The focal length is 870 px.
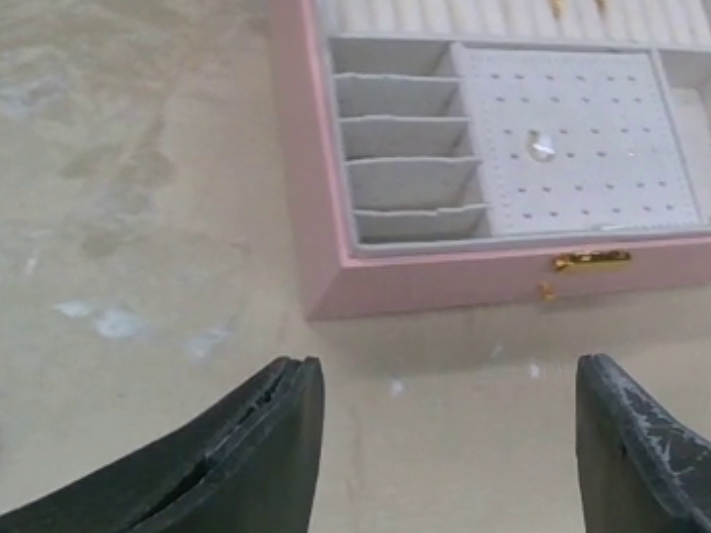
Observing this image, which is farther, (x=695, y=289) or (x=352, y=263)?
(x=695, y=289)

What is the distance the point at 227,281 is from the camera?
1.324ft

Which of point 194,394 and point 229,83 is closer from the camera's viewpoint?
point 194,394

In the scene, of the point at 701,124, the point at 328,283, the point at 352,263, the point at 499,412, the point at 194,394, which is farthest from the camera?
the point at 701,124

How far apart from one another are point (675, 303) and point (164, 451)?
40.4cm

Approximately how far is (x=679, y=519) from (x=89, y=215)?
14.07 inches

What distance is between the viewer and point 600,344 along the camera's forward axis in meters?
0.44

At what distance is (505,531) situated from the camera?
39.6 centimetres

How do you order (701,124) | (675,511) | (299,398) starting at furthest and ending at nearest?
(701,124)
(299,398)
(675,511)

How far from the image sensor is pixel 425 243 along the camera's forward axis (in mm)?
363

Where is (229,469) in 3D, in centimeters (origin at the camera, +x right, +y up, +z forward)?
(-1.3, -2.2, 9.7)

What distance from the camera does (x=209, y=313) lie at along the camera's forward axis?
0.40 meters

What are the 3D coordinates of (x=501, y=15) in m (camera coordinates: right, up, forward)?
(0.070, 0.120, 0.404)

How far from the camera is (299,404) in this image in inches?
5.05

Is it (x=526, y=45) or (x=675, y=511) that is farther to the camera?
(x=526, y=45)

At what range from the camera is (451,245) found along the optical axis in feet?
1.12

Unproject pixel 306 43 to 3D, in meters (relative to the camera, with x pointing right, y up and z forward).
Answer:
(-0.020, 0.094, 0.368)

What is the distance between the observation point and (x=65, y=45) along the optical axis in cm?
42.2

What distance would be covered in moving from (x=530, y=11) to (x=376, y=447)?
0.22 metres

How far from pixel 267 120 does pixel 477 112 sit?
0.11 m

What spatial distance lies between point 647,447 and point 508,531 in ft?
1.04

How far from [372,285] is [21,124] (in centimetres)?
17.3

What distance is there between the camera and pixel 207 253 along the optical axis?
406mm
